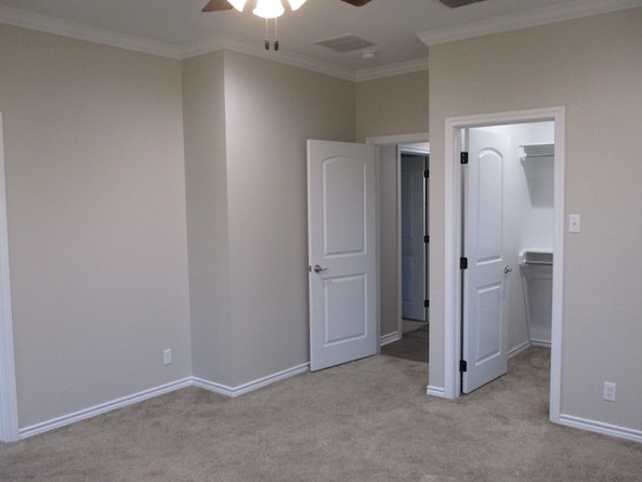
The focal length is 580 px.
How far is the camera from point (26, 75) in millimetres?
3504

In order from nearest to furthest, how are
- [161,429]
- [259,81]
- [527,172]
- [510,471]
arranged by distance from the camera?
[510,471] < [161,429] < [259,81] < [527,172]

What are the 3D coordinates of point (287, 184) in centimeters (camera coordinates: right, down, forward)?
(-26, -44, 459)

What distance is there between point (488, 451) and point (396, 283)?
2.63m

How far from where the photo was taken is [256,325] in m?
4.42

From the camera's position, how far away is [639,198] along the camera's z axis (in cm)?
328

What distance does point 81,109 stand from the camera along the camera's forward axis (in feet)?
12.4

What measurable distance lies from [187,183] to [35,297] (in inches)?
53.3

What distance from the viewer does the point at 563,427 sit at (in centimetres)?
359

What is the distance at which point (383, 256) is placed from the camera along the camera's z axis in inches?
221

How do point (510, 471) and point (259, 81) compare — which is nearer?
point (510, 471)

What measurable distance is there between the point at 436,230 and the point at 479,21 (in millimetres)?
1385

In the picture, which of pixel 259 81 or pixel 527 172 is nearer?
pixel 259 81

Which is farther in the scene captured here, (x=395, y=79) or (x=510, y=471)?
(x=395, y=79)

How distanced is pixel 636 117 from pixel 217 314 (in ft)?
9.90

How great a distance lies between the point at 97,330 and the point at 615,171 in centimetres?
340

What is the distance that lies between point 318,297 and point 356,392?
0.86m

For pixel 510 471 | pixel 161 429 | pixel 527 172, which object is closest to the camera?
pixel 510 471

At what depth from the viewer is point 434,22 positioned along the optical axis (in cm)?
374

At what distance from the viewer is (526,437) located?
3.45m

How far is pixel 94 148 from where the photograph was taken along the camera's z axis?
385cm

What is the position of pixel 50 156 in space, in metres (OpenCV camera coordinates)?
(-1.68, -0.53, 3.62)

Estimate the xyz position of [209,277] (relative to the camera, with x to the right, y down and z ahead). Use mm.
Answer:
(-832, 275, 4337)
